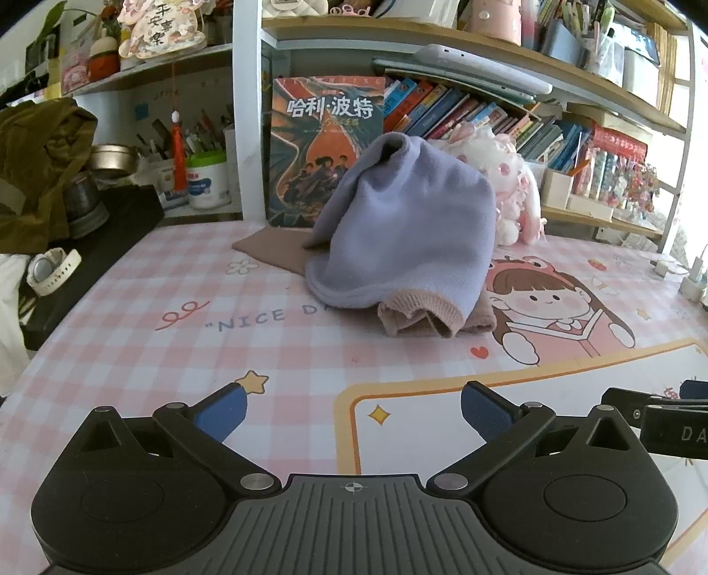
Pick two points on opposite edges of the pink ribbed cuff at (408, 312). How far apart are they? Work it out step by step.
Actual size: about 6.5 cm
Edge pixels: (378, 311), (462, 314)
Size in the image = sqrt((462 - 378)^2 + (314 - 311)^2) = 84 px
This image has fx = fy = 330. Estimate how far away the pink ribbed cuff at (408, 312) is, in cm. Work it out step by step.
Depth = focal length * actual size / size in the image = 330 * 6.5 / 84 = 25.5 cm
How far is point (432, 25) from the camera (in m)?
0.343
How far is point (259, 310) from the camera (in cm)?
30.7
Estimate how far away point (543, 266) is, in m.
0.413
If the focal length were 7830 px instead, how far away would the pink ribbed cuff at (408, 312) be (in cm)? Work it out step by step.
Depth = focal length * actual size / size in the image = 7830 * 6.5 / 84 = 605.9 cm
